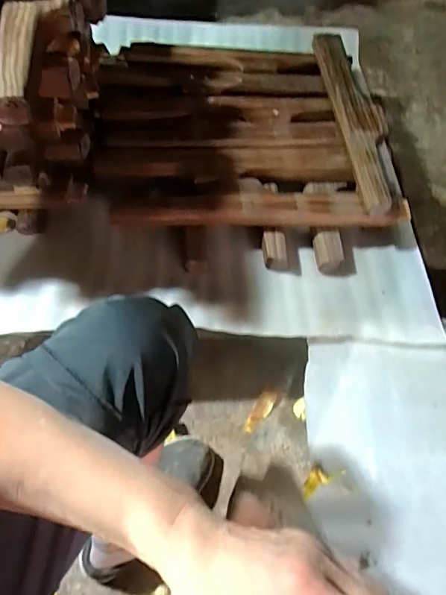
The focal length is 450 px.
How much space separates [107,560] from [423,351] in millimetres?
589

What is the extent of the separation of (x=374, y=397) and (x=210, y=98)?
2.250 feet

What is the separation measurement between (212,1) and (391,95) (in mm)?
679

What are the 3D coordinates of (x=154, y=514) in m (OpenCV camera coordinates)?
(-0.043, 0.134, 0.279)

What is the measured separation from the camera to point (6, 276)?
2.858 feet

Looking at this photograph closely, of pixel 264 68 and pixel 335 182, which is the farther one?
pixel 264 68

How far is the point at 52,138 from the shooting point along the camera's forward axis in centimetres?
71.7

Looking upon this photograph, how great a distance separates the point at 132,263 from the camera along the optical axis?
2.762 feet

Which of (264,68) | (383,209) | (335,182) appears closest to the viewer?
(383,209)

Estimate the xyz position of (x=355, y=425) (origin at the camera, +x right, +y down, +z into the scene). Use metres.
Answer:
(0.206, 0.199, 0.704)

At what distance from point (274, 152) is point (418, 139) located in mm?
692

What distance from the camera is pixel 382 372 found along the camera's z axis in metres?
0.746

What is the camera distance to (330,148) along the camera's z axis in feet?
3.033

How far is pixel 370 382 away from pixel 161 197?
0.484m

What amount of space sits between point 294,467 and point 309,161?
58.3cm

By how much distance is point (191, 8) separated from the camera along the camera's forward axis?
1.478 meters

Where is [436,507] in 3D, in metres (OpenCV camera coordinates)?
(0.306, 0.300, 0.646)

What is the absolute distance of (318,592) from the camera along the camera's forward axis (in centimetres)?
23.3

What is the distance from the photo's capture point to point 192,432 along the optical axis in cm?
81.8

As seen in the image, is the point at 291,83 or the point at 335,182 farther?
the point at 291,83

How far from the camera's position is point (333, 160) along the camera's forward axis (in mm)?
907

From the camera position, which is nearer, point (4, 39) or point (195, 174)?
point (4, 39)

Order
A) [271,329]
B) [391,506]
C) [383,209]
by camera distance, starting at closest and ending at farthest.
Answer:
[391,506] < [271,329] < [383,209]
